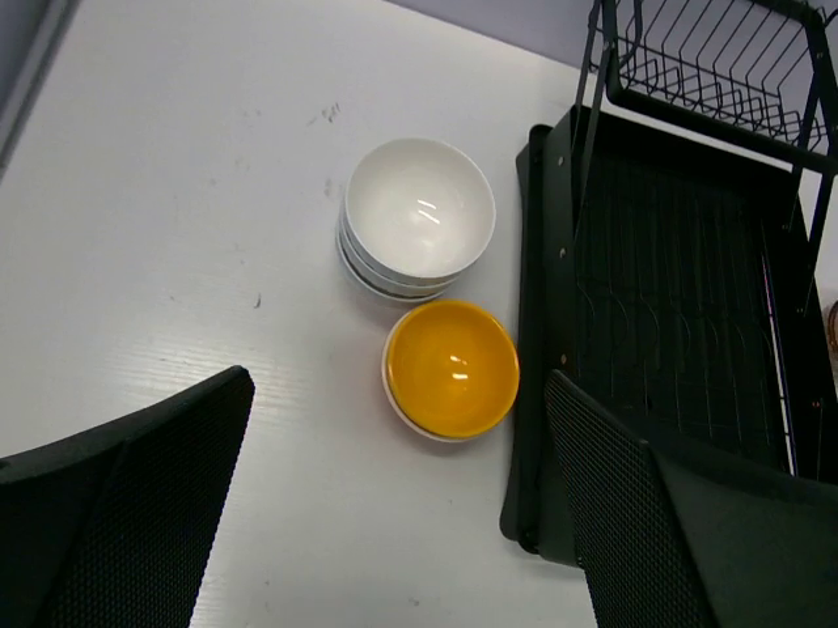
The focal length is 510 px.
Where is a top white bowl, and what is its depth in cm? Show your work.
Pixel: (420, 202)
Edges: (345, 211), (494, 211)
Span in the image = 494 - 345 = 149 px
Physical span: about 12.0 cm
Depth = focal length * physical span / span in the image = 510 * 12.0 / 149 = 41.1 cm
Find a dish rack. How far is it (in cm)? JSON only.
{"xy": [671, 251], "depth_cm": 56.2}
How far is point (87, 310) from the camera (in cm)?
40.9
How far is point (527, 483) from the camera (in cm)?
42.7
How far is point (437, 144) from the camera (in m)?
0.410
